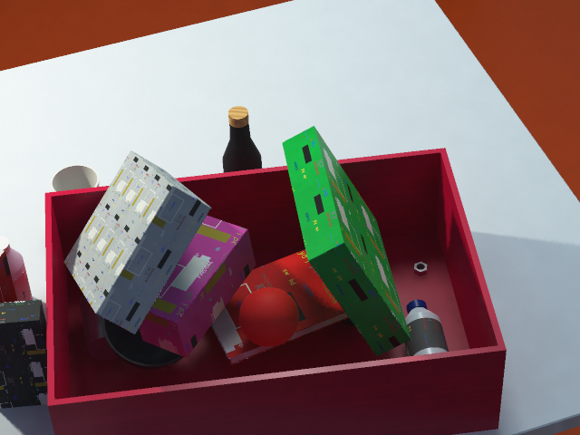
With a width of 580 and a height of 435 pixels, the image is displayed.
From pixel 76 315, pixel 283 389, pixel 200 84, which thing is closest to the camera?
pixel 283 389

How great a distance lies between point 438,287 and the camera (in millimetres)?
2250

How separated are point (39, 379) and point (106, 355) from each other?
113 millimetres

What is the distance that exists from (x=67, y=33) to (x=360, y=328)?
249.1 cm

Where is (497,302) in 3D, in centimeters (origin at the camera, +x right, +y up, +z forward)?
(31.1, -12.7, 222.9)

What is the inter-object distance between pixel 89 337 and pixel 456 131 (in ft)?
2.46

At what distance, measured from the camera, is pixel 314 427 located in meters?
2.01

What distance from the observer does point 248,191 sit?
2.23 m

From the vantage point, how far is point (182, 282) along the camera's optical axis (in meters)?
2.04

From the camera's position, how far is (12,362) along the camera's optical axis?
2049mm

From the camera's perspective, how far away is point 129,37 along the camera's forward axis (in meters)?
4.26

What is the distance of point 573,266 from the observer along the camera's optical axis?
2.27 m

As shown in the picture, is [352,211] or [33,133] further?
[33,133]

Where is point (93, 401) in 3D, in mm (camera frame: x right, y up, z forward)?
(-253, -236, 1908)

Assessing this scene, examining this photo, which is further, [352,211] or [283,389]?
[352,211]

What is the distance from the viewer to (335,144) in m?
2.49

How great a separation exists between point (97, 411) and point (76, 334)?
30.2 cm
